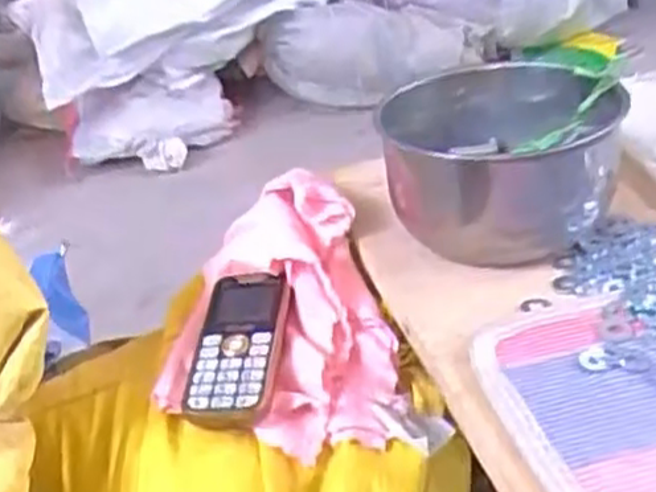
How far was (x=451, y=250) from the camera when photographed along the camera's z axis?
613mm

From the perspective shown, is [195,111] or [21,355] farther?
[195,111]

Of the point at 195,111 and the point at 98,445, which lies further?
the point at 195,111

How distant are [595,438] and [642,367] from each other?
68 mm

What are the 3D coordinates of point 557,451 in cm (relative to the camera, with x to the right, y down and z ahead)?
(11.3, 10.1, 43.4)

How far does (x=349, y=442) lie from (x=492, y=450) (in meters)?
0.13

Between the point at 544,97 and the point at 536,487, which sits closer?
the point at 536,487

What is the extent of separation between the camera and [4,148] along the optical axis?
1.95m

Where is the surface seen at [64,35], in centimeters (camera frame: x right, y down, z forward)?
(-54.3, -43.4, 179.7)

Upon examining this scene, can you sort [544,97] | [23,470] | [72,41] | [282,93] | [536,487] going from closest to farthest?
[536,487], [23,470], [544,97], [72,41], [282,93]

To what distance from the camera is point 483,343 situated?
1.670 ft

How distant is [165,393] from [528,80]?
38.9 centimetres

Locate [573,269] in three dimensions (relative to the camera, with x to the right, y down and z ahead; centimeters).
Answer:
(16.1, 1.5, 58.1)

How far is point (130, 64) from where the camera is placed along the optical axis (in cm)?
197.9

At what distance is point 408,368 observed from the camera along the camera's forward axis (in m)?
0.63

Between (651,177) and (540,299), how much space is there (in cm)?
15.4

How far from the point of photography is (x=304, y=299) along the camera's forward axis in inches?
23.88

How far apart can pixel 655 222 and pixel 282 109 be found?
1479 millimetres

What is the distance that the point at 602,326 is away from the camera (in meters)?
0.52

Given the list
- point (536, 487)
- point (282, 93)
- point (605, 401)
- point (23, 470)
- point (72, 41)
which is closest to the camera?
point (536, 487)

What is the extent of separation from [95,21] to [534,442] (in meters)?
1.50

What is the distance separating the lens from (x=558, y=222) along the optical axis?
1.952ft

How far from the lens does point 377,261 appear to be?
612 mm
